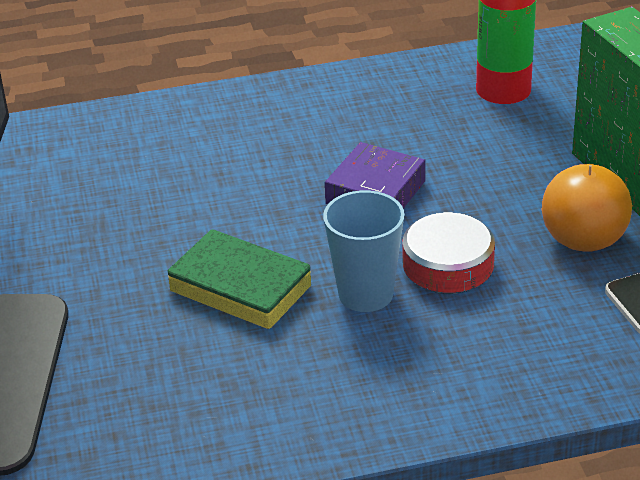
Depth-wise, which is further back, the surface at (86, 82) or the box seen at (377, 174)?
The surface at (86, 82).
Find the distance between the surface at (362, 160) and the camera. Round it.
5 feet.
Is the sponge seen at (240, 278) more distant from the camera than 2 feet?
Yep.
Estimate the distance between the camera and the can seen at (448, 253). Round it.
4 feet.
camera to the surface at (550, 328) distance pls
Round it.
4 feet.
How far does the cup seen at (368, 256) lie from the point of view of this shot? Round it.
4 feet.
